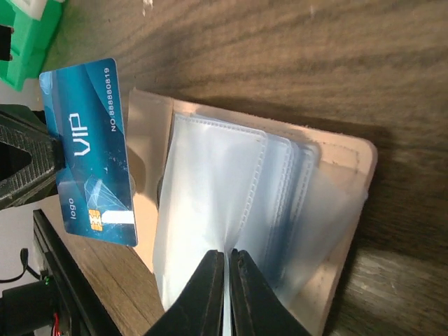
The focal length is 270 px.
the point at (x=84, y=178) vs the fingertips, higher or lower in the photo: higher
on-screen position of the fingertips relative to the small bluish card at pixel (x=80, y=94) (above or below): below
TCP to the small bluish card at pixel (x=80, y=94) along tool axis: 0.056 m
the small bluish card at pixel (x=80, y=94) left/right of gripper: left
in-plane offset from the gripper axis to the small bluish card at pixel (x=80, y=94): left 0.069 m and up 0.049 m
